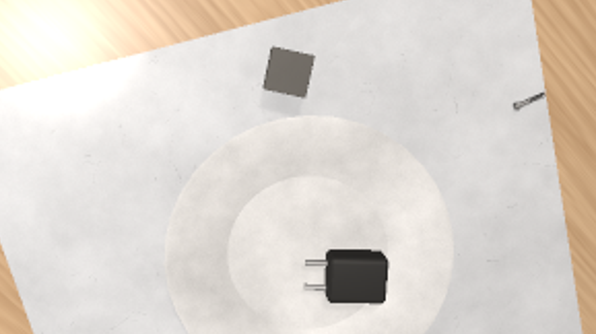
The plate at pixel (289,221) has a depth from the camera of 426 mm.
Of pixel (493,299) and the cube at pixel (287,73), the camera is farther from pixel (493,299).
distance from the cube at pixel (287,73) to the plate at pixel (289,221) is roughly 113 mm
